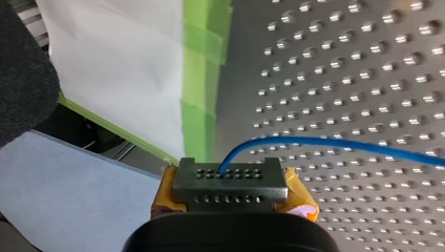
Report the depth value at pixel [72, 118]. Report lengths in cm. Reply in plain English.
Pixel [72, 118] sits about 86.5 centimetres away.
Which is more close to camera, pixel [122, 141] or pixel [32, 20]? Reply in plain English.
It's pixel [32, 20].
What's the camera depth reading for pixel [339, 131]? Report lengths in cm. Reply in plain English.
I'd estimate 25.2 centimetres.
Distance of pixel [122, 141] relative to pixel [429, 152]? Report lengths in cm. Reply in plain English.
roughly 90.8 centimetres
